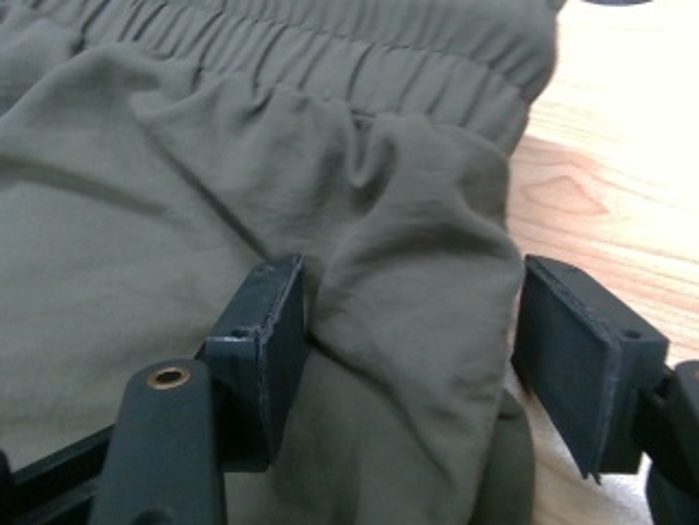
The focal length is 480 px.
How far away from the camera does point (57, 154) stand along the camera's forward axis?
0.422 feet

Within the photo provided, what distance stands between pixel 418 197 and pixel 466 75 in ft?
0.11

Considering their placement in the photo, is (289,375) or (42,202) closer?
(289,375)

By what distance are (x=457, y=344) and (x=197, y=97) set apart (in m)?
0.09

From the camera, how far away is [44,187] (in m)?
0.13

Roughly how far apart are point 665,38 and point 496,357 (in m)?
0.12

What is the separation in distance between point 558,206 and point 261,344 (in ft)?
0.29

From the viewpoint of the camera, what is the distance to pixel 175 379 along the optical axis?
69 mm

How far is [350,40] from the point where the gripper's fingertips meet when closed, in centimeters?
6.6

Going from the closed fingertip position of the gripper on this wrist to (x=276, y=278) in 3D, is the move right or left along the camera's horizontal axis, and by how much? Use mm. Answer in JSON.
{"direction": "left", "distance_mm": 27}

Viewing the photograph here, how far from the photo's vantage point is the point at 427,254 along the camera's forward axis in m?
0.09

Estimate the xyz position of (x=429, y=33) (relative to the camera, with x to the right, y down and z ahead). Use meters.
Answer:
(0.019, -0.054, 0.112)

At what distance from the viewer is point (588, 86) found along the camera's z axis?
13.5cm

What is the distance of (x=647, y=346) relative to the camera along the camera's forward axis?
6.3cm

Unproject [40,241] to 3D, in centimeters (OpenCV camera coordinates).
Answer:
(-7.4, -0.5, 11.7)

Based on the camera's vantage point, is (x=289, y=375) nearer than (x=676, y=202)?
Yes

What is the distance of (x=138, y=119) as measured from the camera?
13.0 cm

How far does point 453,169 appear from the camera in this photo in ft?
0.30

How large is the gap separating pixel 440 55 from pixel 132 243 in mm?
84

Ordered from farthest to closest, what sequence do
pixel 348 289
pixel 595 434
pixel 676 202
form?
1. pixel 676 202
2. pixel 348 289
3. pixel 595 434

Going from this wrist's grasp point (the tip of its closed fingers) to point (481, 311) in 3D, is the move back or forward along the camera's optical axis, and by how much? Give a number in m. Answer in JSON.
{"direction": "back", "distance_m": 0.027}

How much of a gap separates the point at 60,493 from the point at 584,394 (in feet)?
0.24

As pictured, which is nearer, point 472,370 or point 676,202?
point 472,370

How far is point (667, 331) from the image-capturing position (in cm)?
10.4

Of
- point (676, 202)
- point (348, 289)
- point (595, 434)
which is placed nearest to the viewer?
point (595, 434)

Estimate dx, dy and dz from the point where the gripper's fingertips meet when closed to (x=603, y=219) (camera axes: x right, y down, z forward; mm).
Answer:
(51, -17, 6)

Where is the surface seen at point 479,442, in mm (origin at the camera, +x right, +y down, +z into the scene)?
(22, 30, 78)
